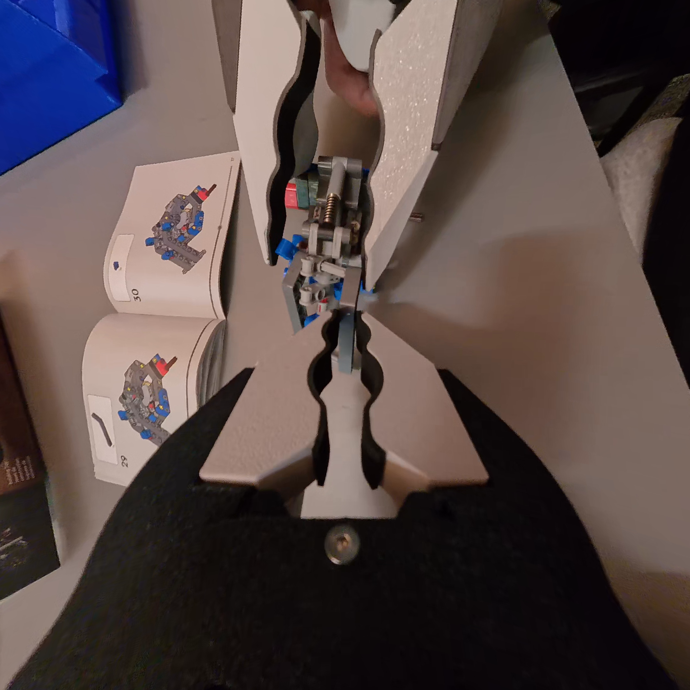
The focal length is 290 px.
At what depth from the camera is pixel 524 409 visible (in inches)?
6.41

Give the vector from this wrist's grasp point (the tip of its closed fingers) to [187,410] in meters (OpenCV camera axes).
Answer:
(-0.108, 0.060, 0.046)

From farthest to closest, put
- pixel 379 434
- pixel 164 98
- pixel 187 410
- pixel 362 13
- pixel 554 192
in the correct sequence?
pixel 164 98, pixel 187 410, pixel 554 192, pixel 362 13, pixel 379 434

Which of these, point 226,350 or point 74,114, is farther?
point 74,114

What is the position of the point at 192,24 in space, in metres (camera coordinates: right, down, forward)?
(-0.131, -0.276, 0.249)

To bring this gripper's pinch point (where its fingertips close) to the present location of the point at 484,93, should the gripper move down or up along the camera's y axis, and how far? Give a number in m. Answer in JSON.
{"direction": "up", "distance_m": 0.144}

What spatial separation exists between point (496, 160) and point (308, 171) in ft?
0.38

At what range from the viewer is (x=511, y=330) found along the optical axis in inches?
6.61

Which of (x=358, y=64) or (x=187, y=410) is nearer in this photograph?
(x=358, y=64)

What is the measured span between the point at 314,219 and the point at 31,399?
0.31 meters

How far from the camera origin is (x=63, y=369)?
0.25 meters

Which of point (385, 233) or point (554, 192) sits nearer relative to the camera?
point (385, 233)

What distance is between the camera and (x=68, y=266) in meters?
0.26

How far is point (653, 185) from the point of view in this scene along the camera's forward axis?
207 mm

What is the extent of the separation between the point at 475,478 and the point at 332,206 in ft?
0.45

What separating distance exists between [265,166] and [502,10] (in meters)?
0.20

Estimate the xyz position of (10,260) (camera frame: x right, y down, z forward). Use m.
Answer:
(-0.328, -0.083, 0.284)

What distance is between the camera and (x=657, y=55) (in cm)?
18.9

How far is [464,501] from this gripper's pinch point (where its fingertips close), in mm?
107

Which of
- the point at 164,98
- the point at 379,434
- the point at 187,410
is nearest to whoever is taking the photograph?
the point at 379,434

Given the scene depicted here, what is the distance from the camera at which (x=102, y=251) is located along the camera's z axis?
0.835 ft

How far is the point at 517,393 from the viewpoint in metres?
0.16

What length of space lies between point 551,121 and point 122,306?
325mm

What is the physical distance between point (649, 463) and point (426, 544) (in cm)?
17.2

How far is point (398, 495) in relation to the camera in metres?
0.07

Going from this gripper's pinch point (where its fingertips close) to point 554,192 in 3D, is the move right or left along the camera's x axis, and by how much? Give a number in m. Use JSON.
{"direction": "right", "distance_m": 0.122}

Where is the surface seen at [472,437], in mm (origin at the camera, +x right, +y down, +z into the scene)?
(32, 24, 74)
